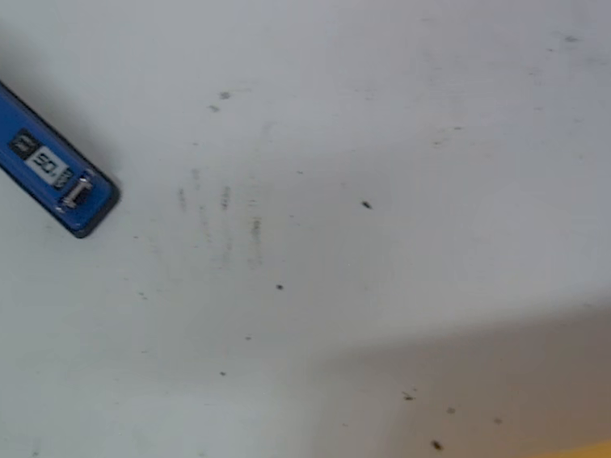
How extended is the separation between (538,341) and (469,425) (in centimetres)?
4.7

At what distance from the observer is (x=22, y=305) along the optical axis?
284 mm

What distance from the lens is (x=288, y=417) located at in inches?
9.81

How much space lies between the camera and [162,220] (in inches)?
11.68

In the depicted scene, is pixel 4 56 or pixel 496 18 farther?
pixel 4 56

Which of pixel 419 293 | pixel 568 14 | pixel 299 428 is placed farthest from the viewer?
pixel 568 14

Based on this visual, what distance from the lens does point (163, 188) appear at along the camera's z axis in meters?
0.305

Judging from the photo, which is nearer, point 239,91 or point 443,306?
point 443,306

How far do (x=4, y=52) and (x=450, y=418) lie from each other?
0.355 meters

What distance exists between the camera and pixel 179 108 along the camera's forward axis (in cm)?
32.5

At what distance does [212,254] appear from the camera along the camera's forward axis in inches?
11.24

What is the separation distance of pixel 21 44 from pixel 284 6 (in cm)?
18.5

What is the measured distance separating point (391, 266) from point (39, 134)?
19.5cm

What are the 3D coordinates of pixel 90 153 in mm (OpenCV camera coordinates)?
(-132, -43, 320)

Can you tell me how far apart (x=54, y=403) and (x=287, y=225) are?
0.149 meters

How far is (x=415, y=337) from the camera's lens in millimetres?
259

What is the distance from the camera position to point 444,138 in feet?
0.981

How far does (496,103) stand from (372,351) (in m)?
0.139

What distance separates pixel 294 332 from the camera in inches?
10.44

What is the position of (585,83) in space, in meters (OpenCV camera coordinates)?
(0.137, -0.067, 0.303)

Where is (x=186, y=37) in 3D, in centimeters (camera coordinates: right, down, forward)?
(-7.8, -11.3, 34.7)

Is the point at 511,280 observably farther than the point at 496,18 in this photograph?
No

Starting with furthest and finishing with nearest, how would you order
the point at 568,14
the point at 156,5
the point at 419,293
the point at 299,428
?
the point at 156,5 → the point at 568,14 → the point at 419,293 → the point at 299,428
